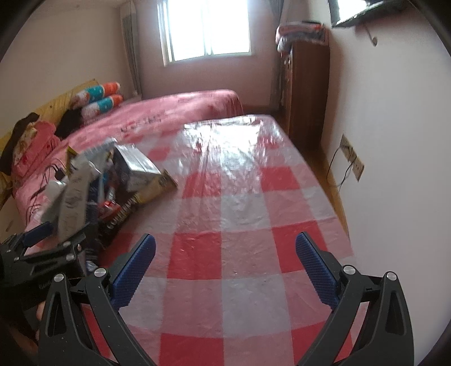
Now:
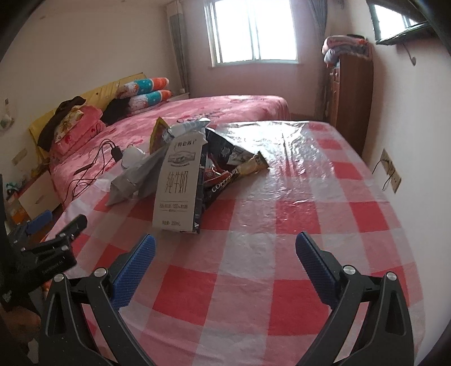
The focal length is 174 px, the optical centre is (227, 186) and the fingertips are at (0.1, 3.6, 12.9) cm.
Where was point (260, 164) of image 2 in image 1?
[165, 185]
